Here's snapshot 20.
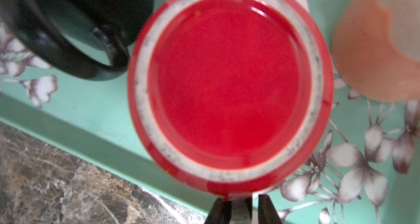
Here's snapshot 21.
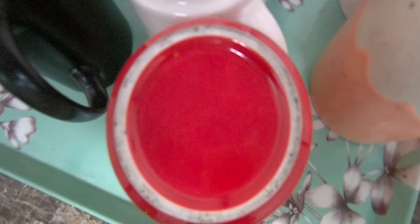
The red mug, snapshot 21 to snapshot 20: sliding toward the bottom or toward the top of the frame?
Toward the top.
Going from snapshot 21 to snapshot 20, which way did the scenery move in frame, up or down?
Up.
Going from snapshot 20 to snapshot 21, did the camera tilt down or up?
Up.
